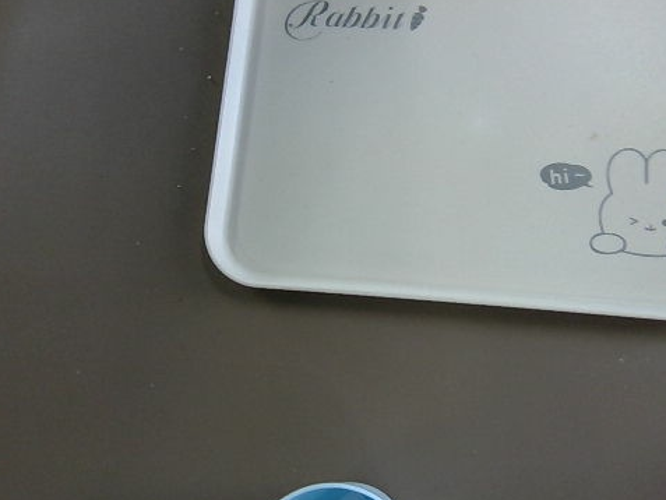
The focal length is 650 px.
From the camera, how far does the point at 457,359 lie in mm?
351

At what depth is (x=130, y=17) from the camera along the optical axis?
42.6 cm

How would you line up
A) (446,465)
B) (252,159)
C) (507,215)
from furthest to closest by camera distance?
(252,159), (507,215), (446,465)

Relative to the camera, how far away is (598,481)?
32.7 cm

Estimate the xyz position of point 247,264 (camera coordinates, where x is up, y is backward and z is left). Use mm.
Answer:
(-9, -377, 49)

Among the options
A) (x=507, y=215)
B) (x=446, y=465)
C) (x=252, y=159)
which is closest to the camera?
(x=446, y=465)

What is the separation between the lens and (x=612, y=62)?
0.375m

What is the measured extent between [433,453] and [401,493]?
27 millimetres

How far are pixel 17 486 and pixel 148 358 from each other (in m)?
0.101

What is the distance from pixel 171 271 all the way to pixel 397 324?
136mm

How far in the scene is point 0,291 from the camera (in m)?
0.396

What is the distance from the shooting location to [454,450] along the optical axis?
0.340 meters

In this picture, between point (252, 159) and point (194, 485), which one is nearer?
point (194, 485)

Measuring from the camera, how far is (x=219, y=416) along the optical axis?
0.361 m

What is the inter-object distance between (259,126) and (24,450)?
0.230 m

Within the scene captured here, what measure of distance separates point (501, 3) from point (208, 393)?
289mm

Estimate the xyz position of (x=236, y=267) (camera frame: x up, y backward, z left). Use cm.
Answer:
(-1.0, -37.3, 5.5)

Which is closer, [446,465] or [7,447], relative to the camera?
[446,465]

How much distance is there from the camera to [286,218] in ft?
1.250

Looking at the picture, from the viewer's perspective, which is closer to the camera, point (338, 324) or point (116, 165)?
point (338, 324)

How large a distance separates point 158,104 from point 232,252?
109 millimetres

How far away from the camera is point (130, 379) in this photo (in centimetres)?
37.3

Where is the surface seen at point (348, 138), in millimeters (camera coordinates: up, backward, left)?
(66, -387, -9)
